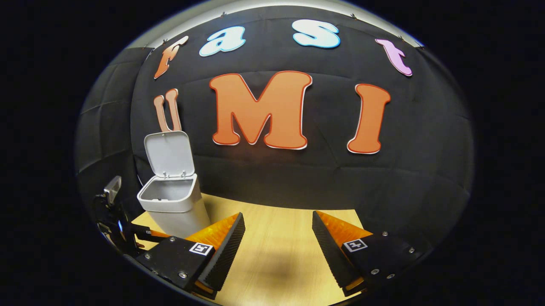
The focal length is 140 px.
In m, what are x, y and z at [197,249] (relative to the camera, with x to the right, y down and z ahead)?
(-0.053, 0.074, 0.064)

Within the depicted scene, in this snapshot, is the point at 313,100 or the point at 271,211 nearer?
the point at 313,100

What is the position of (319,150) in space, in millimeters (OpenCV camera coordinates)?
(206, -31, 581)

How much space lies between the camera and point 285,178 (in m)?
0.675

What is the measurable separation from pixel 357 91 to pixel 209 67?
66.4cm

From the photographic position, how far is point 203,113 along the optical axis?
1.892ft

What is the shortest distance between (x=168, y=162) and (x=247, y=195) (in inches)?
19.07

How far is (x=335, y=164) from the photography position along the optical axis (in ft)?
1.971

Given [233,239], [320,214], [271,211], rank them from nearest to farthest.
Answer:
[233,239]
[320,214]
[271,211]

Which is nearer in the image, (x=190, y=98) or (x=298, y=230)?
(x=190, y=98)

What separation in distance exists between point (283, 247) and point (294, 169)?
0.450m

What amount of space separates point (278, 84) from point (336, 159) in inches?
17.62

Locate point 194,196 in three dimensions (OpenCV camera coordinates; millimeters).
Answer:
(-296, 173, 436)

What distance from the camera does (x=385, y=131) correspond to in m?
0.475

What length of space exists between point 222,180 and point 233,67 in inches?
26.62

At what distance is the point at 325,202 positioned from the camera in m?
0.722

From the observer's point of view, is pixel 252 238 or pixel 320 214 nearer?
pixel 320 214

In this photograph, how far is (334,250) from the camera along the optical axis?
2.89 inches

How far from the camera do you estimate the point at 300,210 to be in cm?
80.2

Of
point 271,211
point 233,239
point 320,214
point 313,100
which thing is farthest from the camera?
point 271,211

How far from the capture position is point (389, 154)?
20.40 inches

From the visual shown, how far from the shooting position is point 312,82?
17.74 inches

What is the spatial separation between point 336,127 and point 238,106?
0.424 metres
